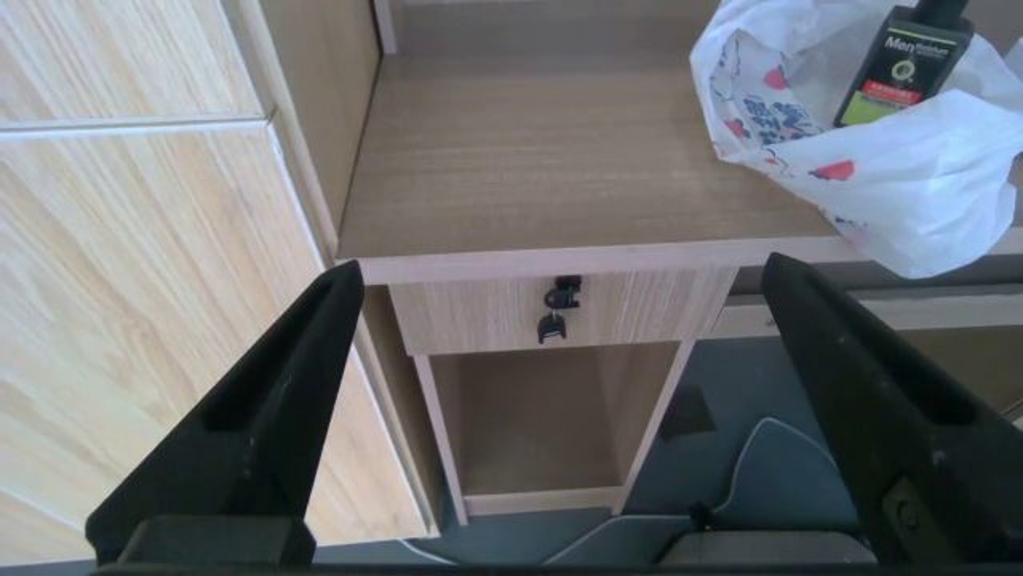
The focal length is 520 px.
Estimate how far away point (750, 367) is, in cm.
116.1
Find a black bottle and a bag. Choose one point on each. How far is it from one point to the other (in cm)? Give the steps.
Black bottle: pixel (924, 34), depth ≈ 41.8 cm
Bag: pixel (903, 175), depth ≈ 34.1 cm
Difference in the image plane ≈ 15.5 cm
Depth difference = 41.8 - 34.1 = 7.7 cm
Total distance = √(difference in the image plane² + depth difference²) = √(15.5² + 7.7²) = 17.3 cm
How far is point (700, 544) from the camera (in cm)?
94.0
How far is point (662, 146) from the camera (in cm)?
47.8
